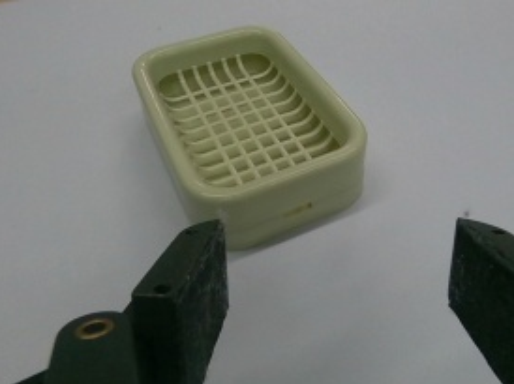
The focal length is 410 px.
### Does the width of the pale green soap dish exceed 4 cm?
yes

